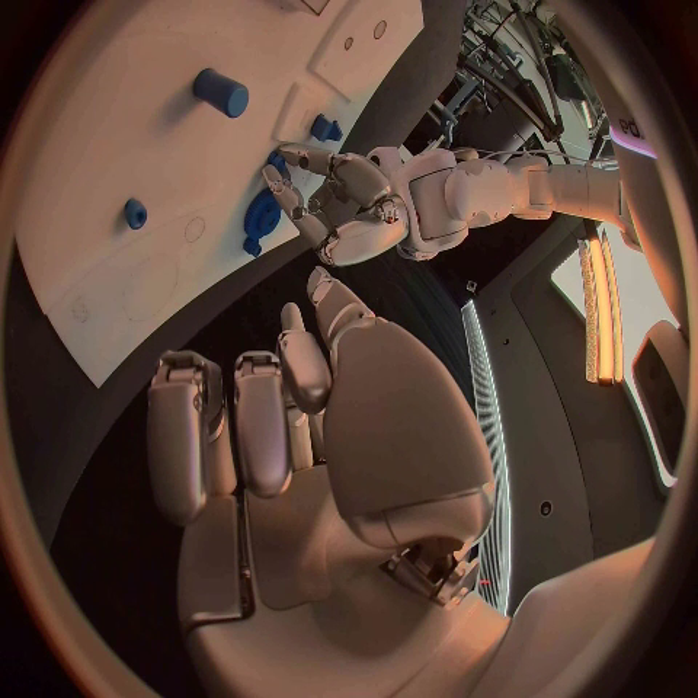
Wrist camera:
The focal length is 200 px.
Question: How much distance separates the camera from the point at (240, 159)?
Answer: approximately 5 in

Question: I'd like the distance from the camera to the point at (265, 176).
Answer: approximately 7 in

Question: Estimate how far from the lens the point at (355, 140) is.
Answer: approximately 11 in

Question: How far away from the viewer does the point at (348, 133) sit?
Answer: approximately 9 in

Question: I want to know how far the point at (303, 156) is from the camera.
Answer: approximately 6 in

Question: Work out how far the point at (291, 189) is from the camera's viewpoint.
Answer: approximately 7 in

